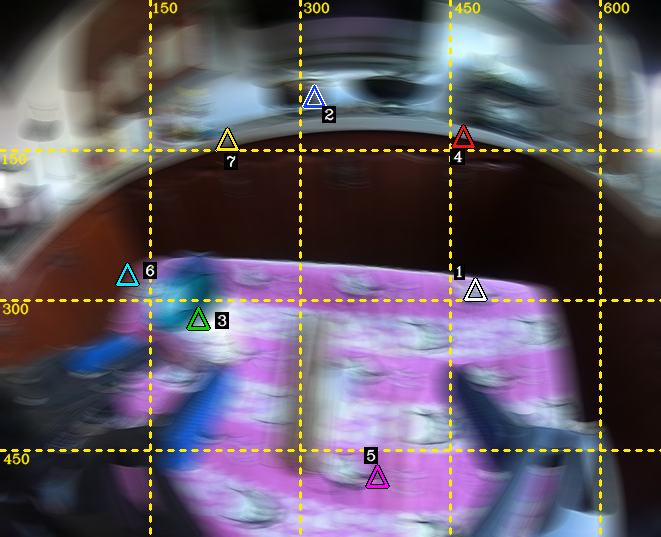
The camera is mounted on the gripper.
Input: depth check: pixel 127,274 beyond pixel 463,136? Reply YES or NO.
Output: YES
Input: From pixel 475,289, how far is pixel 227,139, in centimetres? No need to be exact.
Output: approx. 91 cm
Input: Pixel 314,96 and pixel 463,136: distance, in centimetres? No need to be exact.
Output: approx. 61 cm
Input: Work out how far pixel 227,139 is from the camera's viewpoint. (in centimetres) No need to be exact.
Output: approx. 74 cm
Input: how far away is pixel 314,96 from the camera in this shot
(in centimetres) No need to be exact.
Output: approx. 81 cm
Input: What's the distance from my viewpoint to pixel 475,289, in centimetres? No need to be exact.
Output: approx. 37 cm
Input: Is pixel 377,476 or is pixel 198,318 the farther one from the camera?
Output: pixel 198,318
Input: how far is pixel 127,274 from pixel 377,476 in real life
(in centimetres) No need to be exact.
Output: approx. 150 cm
